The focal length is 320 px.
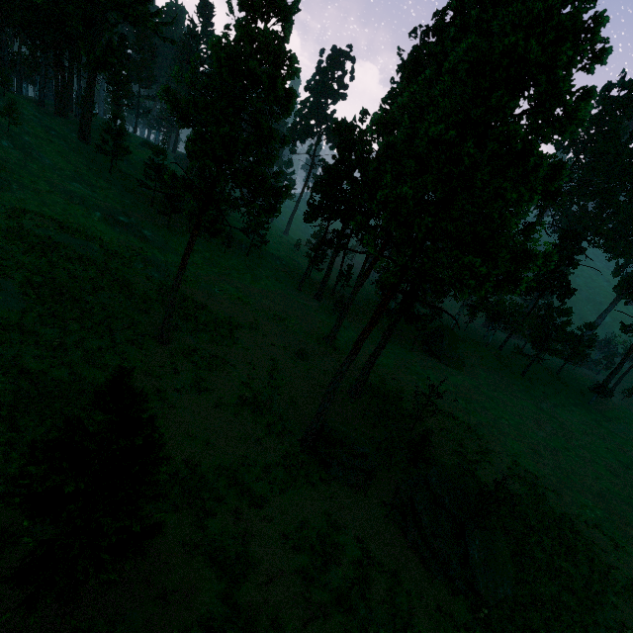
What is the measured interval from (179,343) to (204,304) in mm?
8637

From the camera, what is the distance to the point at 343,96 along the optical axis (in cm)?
7150

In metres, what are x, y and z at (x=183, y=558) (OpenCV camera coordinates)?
(-5.54, 10.07, 13.18)

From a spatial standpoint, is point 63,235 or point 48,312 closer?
point 48,312

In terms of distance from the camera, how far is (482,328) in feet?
244

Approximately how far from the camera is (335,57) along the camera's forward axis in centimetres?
6769

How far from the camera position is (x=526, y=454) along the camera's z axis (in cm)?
3400

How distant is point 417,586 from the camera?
55.5ft

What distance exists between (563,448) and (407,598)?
3548cm

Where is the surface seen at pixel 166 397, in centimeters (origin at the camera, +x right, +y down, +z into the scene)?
(-993, 534, 2097)

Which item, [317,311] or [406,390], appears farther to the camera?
[317,311]

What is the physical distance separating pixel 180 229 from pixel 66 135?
24.3 m

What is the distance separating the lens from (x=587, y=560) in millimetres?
23141

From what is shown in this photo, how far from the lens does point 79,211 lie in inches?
1298

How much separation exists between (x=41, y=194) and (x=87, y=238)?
709 centimetres

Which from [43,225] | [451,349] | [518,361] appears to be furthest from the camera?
[518,361]

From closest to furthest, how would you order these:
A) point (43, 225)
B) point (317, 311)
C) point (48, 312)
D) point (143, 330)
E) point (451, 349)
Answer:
point (48, 312), point (143, 330), point (43, 225), point (317, 311), point (451, 349)

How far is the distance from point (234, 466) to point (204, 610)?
7.29 meters

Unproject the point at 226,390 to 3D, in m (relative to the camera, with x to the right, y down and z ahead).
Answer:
(-6.72, 5.53, 23.77)

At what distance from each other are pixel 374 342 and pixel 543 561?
31310 mm

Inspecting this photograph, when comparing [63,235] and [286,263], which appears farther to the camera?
[286,263]

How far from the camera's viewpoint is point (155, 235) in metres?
39.0

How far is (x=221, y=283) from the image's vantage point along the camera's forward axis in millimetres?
39656
